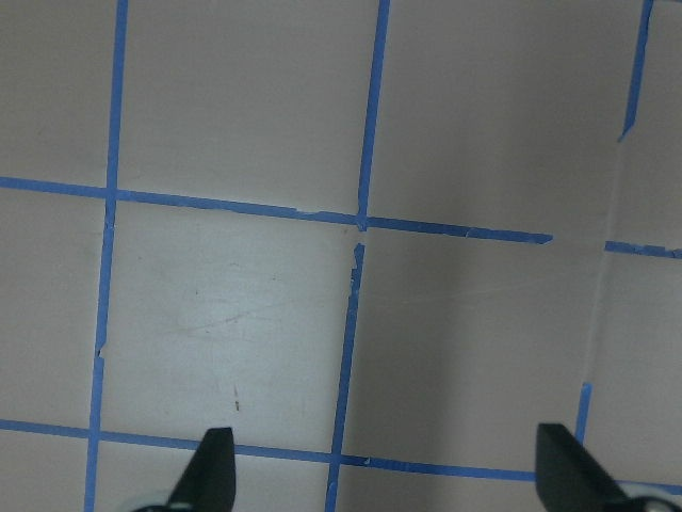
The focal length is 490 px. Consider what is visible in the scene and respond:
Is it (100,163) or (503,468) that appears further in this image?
(503,468)

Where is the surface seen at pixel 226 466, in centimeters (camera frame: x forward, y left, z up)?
(13.7, 3.3, -5.8)

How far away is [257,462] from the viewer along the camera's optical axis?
49.2cm

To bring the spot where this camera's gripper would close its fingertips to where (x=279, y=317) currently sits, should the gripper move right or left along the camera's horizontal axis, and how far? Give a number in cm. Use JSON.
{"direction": "left", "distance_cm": 7.5}

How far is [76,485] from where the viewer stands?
1.617 feet

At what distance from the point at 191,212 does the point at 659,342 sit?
47.1cm

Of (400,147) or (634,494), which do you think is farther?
(634,494)

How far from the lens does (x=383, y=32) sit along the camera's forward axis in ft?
1.49

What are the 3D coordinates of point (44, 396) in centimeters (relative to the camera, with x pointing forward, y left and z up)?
(48.4, 29.4, -13.6)

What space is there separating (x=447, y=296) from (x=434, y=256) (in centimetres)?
4.0

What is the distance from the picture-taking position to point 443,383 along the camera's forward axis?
48.6cm

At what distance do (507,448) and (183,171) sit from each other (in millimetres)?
416

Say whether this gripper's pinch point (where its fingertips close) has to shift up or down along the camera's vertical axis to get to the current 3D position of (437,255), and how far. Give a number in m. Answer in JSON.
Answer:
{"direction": "up", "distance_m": 0.060}

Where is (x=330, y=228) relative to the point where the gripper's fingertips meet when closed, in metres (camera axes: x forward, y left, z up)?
(0.311, 0.025, 0.085)

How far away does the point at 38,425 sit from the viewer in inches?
19.17

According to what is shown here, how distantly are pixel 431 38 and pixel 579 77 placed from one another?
143 mm

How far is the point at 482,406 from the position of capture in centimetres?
48.8

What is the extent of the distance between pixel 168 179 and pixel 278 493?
32.6 cm

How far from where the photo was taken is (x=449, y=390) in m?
0.49

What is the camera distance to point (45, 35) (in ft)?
1.49

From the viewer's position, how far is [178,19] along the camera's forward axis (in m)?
0.45

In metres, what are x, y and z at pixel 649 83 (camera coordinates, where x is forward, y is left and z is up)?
(0.460, -0.286, 0.163)

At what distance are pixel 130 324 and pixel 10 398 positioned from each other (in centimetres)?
14.3

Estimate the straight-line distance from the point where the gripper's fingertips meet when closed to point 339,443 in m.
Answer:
0.35
